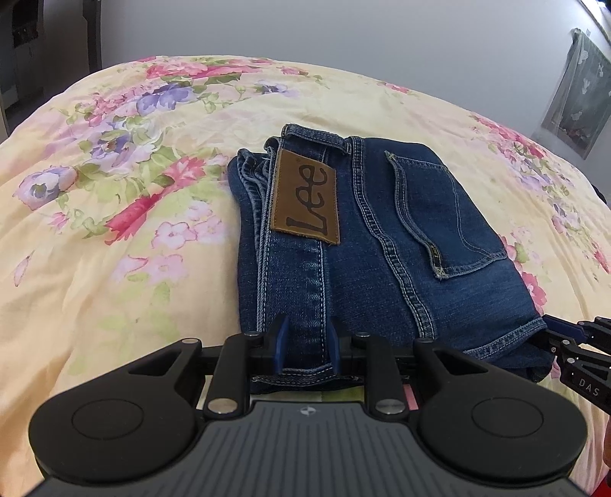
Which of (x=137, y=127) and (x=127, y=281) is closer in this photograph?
(x=127, y=281)

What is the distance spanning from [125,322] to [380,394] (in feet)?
0.508

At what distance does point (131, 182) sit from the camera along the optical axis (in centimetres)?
24.3

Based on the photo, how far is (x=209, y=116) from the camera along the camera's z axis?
333mm

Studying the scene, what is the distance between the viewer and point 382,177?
0.831 ft

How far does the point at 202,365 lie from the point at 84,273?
0.154 meters

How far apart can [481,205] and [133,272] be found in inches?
16.45

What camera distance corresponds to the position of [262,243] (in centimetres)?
18.5

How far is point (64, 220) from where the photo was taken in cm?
18.7

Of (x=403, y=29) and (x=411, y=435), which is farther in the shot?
(x=403, y=29)

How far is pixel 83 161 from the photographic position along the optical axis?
0.238 m

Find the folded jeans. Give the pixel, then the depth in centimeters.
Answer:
(367, 237), 20.8 centimeters

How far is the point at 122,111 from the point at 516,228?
61.4 centimetres

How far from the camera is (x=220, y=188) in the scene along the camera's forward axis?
232 mm

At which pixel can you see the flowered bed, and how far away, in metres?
[115, 237], 0.197 metres

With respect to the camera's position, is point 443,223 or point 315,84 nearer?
point 443,223

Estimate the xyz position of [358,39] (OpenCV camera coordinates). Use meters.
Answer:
(0.312, -1.295, 1.335)

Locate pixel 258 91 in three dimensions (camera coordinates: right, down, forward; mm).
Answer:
(-82, -277, 423)

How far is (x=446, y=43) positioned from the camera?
1256 millimetres
